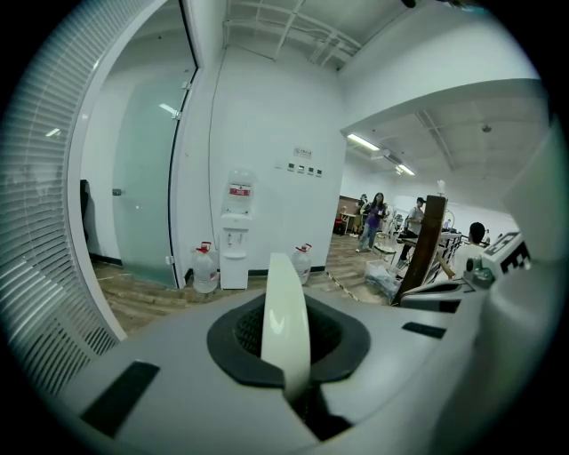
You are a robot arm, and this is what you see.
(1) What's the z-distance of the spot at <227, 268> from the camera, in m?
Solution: 1.277 metres
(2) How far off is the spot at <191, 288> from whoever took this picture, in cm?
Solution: 121.6 centimetres
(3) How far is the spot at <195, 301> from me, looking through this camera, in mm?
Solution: 1067 millimetres
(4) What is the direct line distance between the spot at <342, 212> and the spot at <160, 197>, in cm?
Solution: 505.3 centimetres
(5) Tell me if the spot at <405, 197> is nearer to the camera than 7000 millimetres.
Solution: Yep
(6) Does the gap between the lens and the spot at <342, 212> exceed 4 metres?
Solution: Yep
